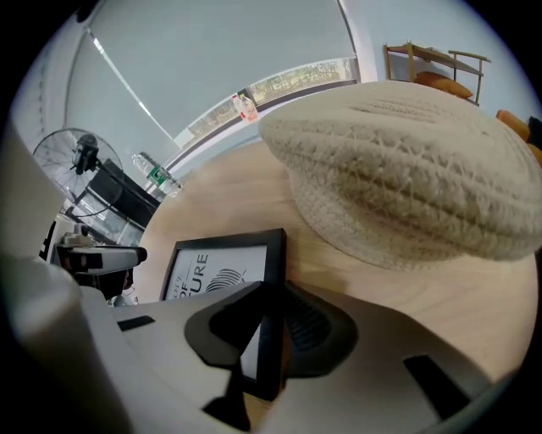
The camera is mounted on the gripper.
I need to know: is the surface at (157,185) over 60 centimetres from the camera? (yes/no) no
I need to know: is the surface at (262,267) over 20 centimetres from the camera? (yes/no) no
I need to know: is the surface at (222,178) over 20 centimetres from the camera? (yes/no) yes
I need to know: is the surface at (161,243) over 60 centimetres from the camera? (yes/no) no
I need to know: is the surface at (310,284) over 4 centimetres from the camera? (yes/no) yes
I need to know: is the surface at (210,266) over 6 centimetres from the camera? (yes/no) yes
